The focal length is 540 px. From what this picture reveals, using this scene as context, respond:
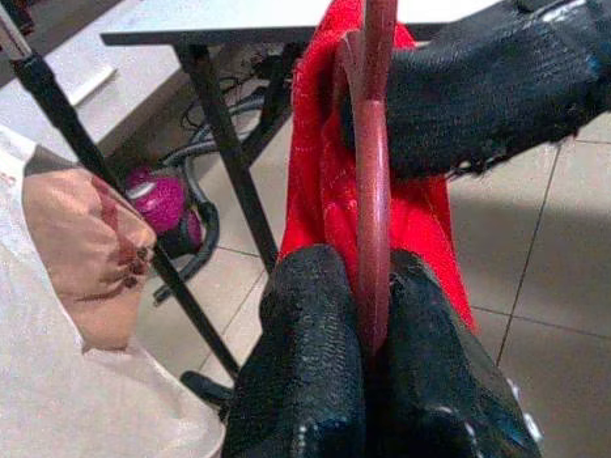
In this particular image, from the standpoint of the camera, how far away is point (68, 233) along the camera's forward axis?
410 millimetres

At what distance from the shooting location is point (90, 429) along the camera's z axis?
0.58 meters

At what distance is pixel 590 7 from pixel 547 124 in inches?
0.79

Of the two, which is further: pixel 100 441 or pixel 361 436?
pixel 100 441

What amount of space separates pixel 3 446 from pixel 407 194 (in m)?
0.58

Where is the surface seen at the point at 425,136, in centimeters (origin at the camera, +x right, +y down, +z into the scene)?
(2.2, -1.7, 9.5)

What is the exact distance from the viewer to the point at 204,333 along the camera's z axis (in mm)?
802

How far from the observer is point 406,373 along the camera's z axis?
6.1 centimetres

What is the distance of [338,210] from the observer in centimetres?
10.6

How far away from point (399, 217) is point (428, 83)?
1.02 inches

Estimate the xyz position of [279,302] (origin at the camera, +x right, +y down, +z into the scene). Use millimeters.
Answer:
(-4, 10, 72)

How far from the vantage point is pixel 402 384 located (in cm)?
6.1

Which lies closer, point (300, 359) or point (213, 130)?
point (300, 359)

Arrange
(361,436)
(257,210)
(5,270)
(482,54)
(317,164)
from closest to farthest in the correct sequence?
1. (361,436)
2. (482,54)
3. (317,164)
4. (5,270)
5. (257,210)

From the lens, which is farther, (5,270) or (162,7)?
(162,7)

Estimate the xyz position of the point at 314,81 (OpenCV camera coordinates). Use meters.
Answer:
(0.002, -0.032, 0.116)

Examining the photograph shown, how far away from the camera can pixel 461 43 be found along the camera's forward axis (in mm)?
87

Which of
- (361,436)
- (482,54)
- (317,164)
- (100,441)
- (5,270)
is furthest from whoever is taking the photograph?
(100,441)

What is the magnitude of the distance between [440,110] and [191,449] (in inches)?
28.39

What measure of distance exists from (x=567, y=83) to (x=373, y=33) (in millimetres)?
41

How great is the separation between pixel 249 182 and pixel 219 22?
290mm

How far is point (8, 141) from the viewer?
0.37m

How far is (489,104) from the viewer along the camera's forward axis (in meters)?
0.09
